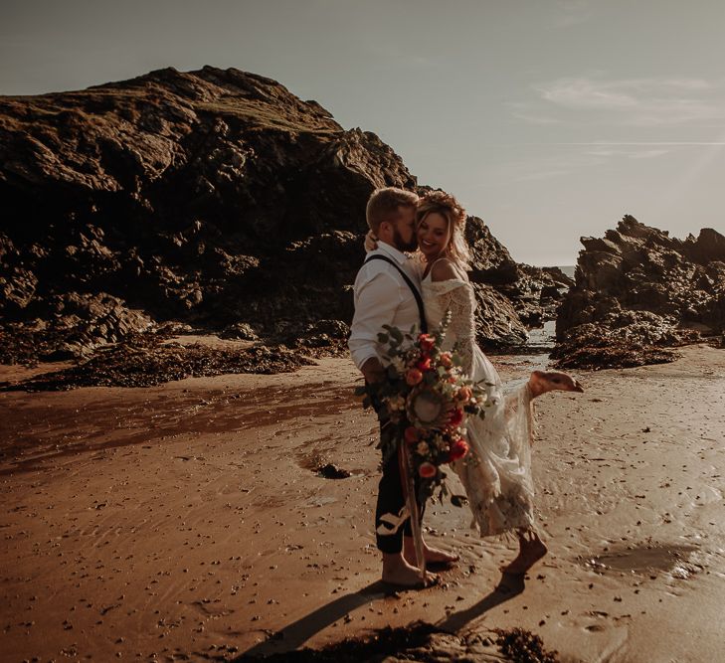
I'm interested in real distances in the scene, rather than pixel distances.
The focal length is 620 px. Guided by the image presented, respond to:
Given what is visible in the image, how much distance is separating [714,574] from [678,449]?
299 centimetres

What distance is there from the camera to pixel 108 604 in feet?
12.1

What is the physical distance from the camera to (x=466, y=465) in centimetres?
370

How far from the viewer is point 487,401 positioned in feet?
11.8

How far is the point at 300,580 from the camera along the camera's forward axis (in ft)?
12.9

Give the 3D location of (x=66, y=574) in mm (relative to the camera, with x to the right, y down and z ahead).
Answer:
(-1975, 1617, 4113)

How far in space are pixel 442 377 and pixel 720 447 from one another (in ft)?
15.7

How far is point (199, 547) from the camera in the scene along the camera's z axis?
450cm

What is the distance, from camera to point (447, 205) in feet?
11.7

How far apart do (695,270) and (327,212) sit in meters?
18.8

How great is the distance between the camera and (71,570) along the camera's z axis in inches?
164

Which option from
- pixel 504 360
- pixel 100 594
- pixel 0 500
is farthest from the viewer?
pixel 504 360

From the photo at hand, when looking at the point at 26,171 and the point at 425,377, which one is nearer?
the point at 425,377

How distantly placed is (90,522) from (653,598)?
4.16 metres

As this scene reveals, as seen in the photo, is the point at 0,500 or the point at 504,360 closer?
the point at 0,500

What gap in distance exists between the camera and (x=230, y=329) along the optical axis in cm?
2164

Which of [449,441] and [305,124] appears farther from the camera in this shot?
[305,124]

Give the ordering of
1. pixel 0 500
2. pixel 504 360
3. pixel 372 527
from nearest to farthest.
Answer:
pixel 372 527 < pixel 0 500 < pixel 504 360

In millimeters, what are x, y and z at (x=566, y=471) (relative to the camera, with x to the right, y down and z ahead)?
(1957, 1346, 5926)

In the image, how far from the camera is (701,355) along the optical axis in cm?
1581

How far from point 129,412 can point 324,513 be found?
234 inches

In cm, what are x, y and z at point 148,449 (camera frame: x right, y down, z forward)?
(-256, 142, 739)

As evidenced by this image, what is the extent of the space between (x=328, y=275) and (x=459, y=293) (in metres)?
23.0
